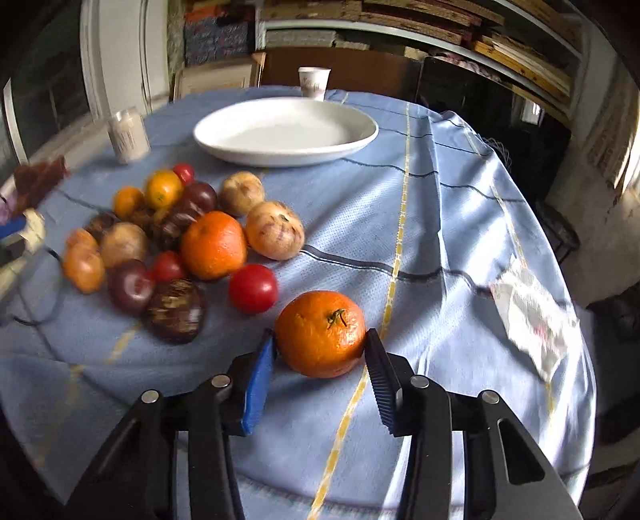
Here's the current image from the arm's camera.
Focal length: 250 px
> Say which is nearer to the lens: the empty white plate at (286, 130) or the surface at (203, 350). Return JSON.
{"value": "surface at (203, 350)"}
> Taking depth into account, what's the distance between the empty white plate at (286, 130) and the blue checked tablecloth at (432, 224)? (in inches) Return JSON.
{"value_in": 10.2}
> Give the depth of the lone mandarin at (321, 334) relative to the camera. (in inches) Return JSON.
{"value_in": 4.1}
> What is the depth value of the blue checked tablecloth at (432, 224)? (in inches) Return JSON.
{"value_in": 8.3}
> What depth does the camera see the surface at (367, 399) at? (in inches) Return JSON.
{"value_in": 4.8}
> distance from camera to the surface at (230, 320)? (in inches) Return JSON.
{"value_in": 5.8}
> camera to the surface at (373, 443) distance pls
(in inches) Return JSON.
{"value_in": 4.2}
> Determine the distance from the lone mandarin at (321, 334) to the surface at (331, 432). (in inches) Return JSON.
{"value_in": 2.2}
